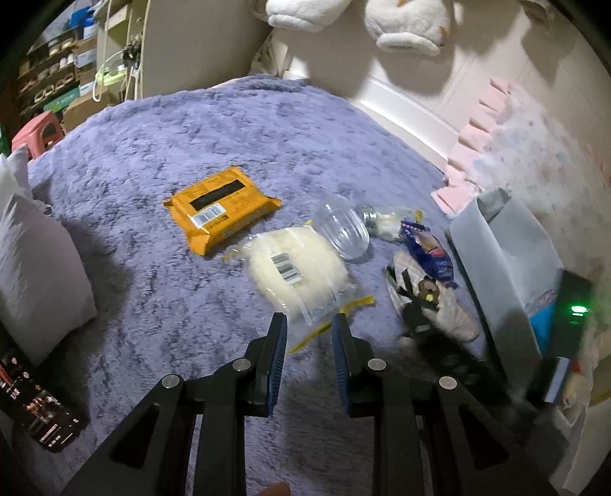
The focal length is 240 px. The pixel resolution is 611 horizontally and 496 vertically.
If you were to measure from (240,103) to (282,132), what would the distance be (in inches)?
4.32

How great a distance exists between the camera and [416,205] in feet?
0.985

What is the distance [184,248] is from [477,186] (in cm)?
43.3

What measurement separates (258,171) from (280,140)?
77 millimetres

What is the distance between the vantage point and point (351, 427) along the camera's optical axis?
0.139m

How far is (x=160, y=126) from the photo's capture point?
0.819 feet

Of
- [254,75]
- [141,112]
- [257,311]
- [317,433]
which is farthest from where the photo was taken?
[254,75]

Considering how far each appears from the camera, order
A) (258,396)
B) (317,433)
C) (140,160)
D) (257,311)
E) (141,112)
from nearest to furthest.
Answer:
(258,396) < (317,433) < (257,311) < (140,160) < (141,112)

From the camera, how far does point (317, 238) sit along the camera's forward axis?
18.6cm

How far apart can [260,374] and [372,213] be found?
196 mm

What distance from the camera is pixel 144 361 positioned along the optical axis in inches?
4.82

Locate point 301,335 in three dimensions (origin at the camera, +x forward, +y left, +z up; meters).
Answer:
(0.147, 0.006, -0.049)

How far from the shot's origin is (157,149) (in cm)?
22.7

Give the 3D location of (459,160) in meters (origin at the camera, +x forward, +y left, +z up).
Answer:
(0.335, -0.272, 0.182)

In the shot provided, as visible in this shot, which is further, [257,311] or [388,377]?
[257,311]

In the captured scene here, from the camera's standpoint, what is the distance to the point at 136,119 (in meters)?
0.244

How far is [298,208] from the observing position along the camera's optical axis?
237mm

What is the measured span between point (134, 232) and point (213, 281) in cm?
9.4

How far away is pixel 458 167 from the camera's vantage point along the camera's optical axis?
344 millimetres

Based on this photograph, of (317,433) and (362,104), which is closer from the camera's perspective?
(317,433)

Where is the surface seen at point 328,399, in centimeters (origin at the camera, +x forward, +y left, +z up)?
(14.8, -1.3, -10.1)

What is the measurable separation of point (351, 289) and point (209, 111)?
336 millimetres

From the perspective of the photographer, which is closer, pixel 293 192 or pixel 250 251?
pixel 250 251
